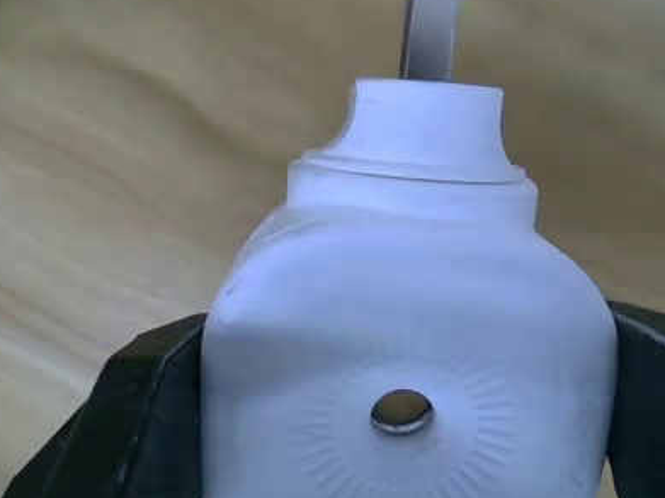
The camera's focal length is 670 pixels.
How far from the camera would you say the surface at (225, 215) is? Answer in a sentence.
The picture puts the surface at (225, 215) at a depth of 15.3 cm.
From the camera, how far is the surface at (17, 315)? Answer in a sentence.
The depth at the surface at (17, 315) is 15.9 cm.
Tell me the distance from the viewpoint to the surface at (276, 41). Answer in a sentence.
From where the picture was taken, the surface at (276, 41) is about 14.6 cm away.
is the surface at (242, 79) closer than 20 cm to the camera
yes
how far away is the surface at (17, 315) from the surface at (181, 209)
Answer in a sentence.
The actual distance between the surface at (181, 209) and the surface at (17, 315) is close to 4.8 cm.
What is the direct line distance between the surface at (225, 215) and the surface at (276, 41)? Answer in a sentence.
Measured in 3D, the distance from the surface at (225, 215) to the surface at (276, 41) is 4.0 cm.
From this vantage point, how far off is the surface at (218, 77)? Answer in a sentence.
The depth at the surface at (218, 77) is 14.8 cm.
